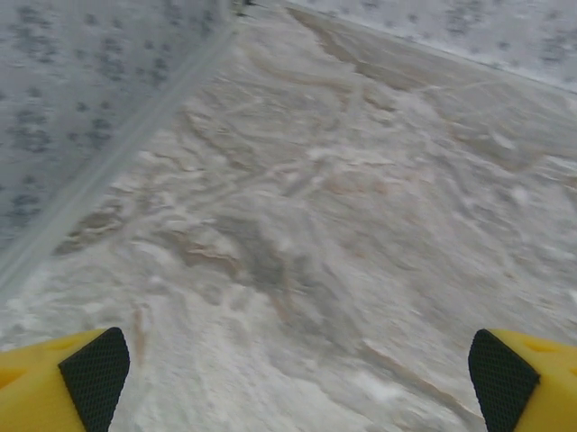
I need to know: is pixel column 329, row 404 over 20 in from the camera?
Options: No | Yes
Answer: No
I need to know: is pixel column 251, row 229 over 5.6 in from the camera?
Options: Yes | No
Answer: Yes
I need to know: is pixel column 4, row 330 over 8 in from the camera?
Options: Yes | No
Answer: Yes
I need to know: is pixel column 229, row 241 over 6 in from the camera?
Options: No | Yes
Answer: Yes
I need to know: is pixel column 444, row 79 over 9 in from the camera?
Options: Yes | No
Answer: Yes
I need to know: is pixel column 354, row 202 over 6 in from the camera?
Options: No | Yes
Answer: Yes
